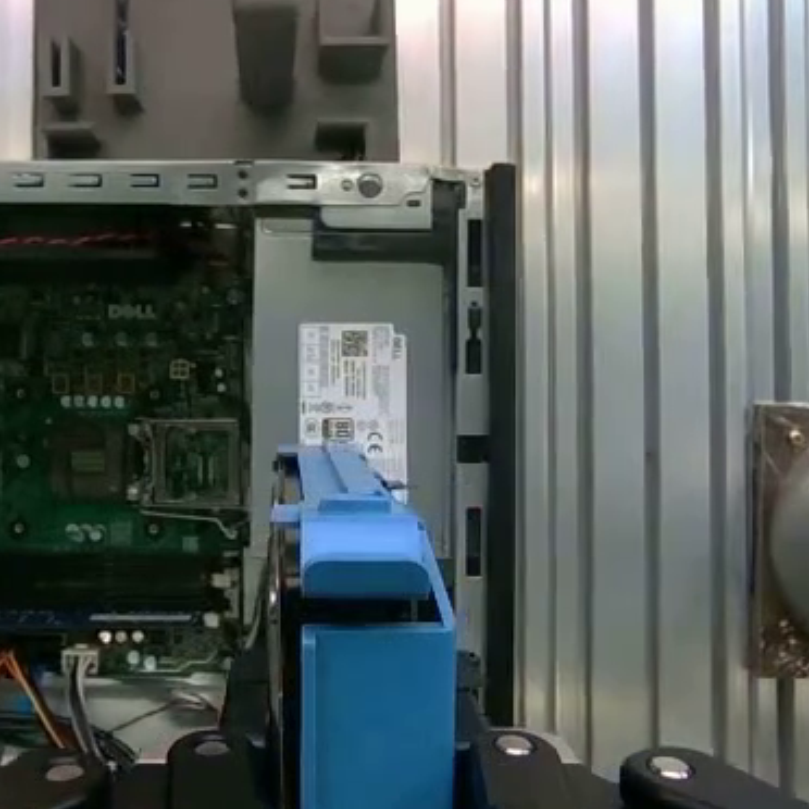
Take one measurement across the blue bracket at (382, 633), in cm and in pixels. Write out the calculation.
Actual size ≈ 2.0 cm
Endpoints: (301, 641), (453, 627)
Size in the image = √((453 - 301)² + (641 - 627)²) = 153 px
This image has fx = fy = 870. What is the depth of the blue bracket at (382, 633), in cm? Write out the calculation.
Depth = focal length · actual size / size in the image = 870 · 2.0 / 153 = 11.4 cm
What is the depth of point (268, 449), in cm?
34.3
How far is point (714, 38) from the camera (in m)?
0.514
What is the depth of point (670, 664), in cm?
50.5
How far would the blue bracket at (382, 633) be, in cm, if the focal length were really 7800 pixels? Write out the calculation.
Depth = focal length · actual size / size in the image = 7800 · 2.0 / 153 = 102.0 cm
